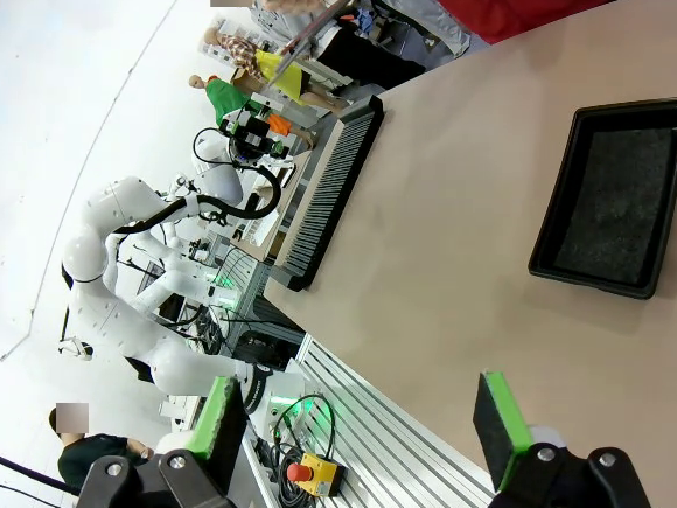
Is pixel (x=649, y=18) more than 60cm from where the picture was taken? Reply YES or NO.
NO

the depth at pixel (x=648, y=417)? Tell me briefly.
Depth: 23.6cm.

How far from pixel (x=332, y=403) is pixel (x=74, y=7)? Tell me briefly.
It's about 569.3cm.

Measure the straight-line distance from pixel (x=388, y=466) to pixel (x=357, y=457). Tell me briefly.
~10.3cm

